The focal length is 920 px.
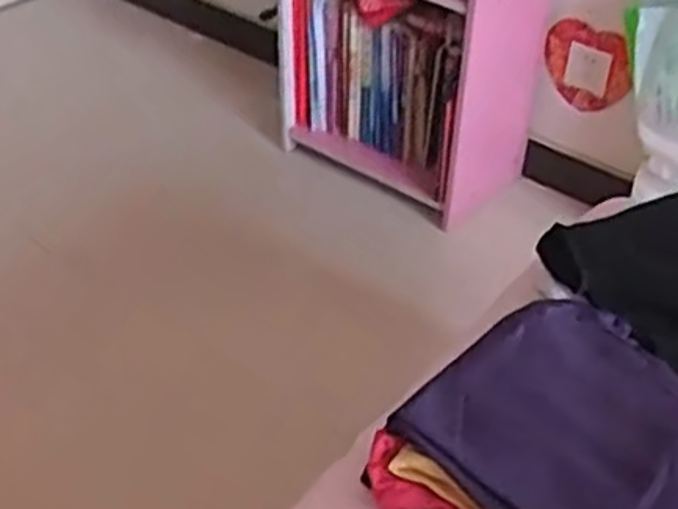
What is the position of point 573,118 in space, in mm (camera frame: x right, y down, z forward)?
(453, -263, 1758)

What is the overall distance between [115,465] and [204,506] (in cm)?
21.8

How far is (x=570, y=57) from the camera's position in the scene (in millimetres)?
1700

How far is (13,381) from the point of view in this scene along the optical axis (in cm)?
209.5

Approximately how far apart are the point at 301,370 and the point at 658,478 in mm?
1375

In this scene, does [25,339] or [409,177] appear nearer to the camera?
[409,177]

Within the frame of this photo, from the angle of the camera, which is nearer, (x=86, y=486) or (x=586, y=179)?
(x=586, y=179)

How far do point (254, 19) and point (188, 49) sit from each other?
0.338 meters

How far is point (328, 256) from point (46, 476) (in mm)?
804

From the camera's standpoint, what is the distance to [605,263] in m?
0.776

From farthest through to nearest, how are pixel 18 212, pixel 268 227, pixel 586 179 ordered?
pixel 18 212 → pixel 268 227 → pixel 586 179

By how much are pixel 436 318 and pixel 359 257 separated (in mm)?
207

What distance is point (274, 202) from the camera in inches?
78.90

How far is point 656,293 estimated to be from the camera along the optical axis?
755mm

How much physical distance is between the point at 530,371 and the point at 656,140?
100.6 centimetres

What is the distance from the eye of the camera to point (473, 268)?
1.727 meters

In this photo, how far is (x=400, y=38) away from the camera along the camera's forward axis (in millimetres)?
1810

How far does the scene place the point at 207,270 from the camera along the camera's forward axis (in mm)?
2000

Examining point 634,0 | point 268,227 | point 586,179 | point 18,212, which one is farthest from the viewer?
point 18,212

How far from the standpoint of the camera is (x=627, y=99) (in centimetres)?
158.2

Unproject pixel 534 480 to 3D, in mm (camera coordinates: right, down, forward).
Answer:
(122, 140, 556)

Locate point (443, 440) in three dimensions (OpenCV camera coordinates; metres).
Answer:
(0.068, 0.121, 0.588)
